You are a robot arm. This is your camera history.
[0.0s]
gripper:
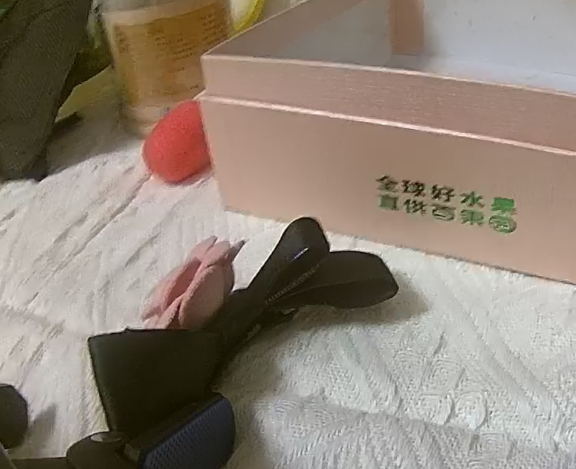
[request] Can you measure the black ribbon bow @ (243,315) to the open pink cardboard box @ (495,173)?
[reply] 8.4 centimeters
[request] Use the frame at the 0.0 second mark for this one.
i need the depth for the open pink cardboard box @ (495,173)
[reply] 16.3 centimeters
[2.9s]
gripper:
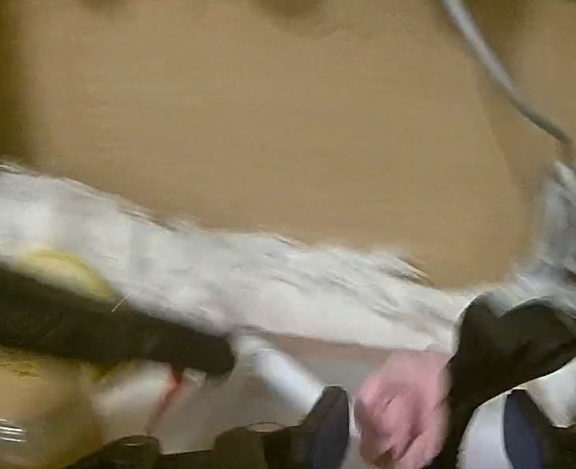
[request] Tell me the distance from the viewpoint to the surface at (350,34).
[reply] 35.2 centimeters
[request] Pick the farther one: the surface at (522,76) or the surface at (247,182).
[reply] the surface at (247,182)
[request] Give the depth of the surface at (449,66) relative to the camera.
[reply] 34.3 centimeters
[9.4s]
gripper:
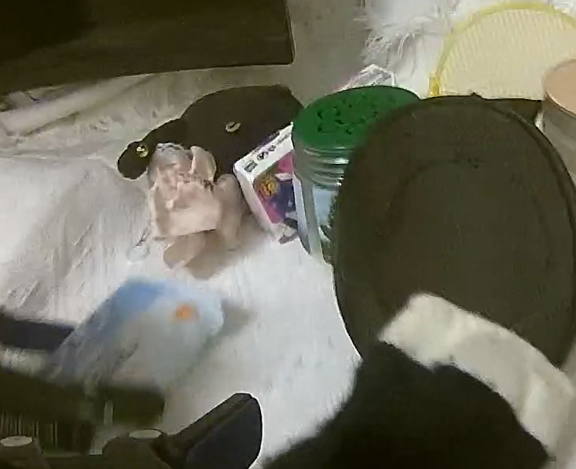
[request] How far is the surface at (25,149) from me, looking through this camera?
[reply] 46.8 centimeters
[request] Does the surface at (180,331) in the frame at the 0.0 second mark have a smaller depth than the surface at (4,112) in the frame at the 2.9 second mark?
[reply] yes
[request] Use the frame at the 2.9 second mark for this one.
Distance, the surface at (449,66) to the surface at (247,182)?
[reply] 16.2 centimeters
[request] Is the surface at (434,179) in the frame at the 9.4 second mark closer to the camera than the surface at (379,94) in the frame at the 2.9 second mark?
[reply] yes
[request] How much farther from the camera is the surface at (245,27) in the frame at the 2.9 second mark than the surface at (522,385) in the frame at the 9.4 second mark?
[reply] 18.0 centimeters
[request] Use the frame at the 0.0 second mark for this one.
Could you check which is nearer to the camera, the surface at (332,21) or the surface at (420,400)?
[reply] the surface at (420,400)
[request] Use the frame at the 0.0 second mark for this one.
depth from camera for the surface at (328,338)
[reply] 16.8 centimeters
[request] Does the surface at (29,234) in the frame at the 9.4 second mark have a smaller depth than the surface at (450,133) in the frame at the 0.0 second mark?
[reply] no
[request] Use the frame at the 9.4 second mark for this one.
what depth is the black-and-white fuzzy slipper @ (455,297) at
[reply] 22.7 centimeters
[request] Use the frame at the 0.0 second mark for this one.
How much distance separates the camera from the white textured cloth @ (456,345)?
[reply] 15.8 centimeters
